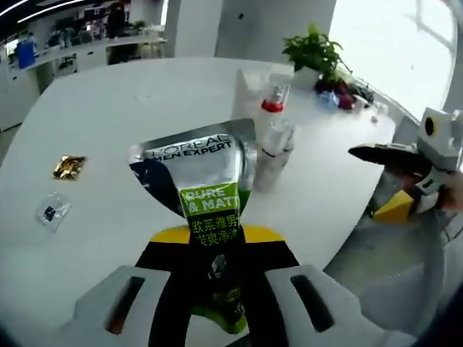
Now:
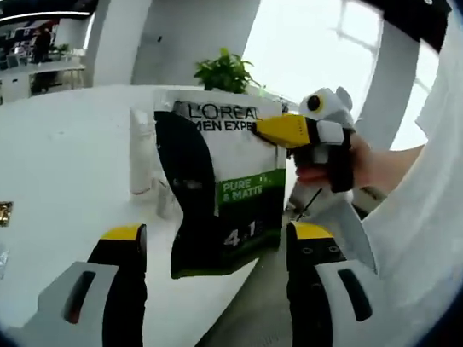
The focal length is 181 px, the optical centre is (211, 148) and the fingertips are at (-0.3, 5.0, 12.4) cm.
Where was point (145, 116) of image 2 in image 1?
[257, 77]
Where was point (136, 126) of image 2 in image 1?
[242, 87]
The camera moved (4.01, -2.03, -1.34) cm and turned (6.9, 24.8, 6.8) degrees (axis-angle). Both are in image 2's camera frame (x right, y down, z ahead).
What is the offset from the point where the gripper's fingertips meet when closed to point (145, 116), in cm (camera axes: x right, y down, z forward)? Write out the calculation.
Same point in image 1: (257, 77)
Lens distortion: too large to triangulate
Estimated depth ≈ 23.9 cm
Right of the camera ≈ -9.2 cm
Down from the camera ≈ -4.5 cm
Offset = (right, down, depth) - fingertips = (-9.2, -4.5, 23.9) - (-0.3, 5.0, 12.4) = (-8.9, -9.5, 11.5) cm
Between the fingers? no
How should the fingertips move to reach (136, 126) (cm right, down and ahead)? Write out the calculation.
Same point in image 1: (242, 87)
Lens distortion: too large to triangulate
Estimated depth ≈ 23.5 cm
Right of the camera ≈ -10.5 cm
Down from the camera ≈ -3.1 cm
Offset = (right, down, depth) - fingertips = (-10.5, -3.1, 23.5) - (-0.3, 5.0, 12.4) = (-10.2, -8.1, 11.1) cm
Between the fingers? no
